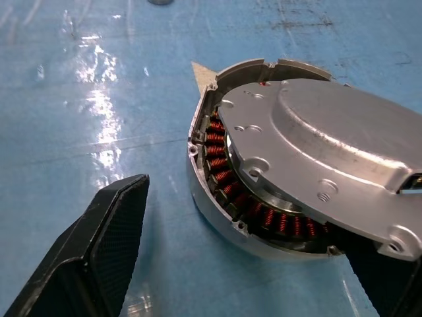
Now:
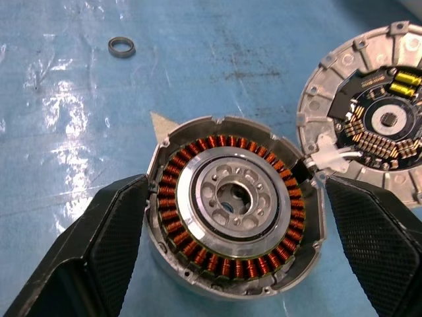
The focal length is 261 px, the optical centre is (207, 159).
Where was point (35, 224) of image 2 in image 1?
[76, 172]
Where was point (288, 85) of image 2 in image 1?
[343, 37]
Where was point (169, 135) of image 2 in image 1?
[217, 78]
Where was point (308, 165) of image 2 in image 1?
moved
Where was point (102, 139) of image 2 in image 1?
[141, 88]
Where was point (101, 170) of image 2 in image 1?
[141, 119]
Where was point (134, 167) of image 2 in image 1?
[175, 118]
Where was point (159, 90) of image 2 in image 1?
[201, 39]
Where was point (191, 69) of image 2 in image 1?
[234, 17]
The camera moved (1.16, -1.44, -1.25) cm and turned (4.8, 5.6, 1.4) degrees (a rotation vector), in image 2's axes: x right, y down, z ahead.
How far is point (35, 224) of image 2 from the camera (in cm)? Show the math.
Same point in image 1: (76, 172)
Lens distortion: small
With the camera's turn undone = (76, 172) rotated by (-4.8, -5.6, -1.4) degrees = (42, 199)
Shift in y = 199 - 224 = -25 px
Pixels from centre = 199 - 159 = 40 px
Depth = (focal length · move down - pixels from centre · move ahead) / shift = (261 · (-1.44) - 40 · (-1.25)) / (-25) = (-375.84 - (-50)) / (-25) = -325.84 / (-25) = 13.0 cm
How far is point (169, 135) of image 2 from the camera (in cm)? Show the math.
Same point in image 1: (217, 78)
Lens distortion: small
With the camera's turn undone = (217, 78) rotated by (-4.8, -5.6, -1.4) degrees = (190, 101)
Shift in y = 101 - 135 = -34 px
Pixels from centre = 101 - 159 = -58 px
Depth = (focal length · move down - pixels from centre · move ahead) / shift = (261 · (-1.44) - (-58) · (-1.25)) / (-34) = (-375.84 - 72.5) / (-34) = -448.34 / (-34) = 13.2 cm
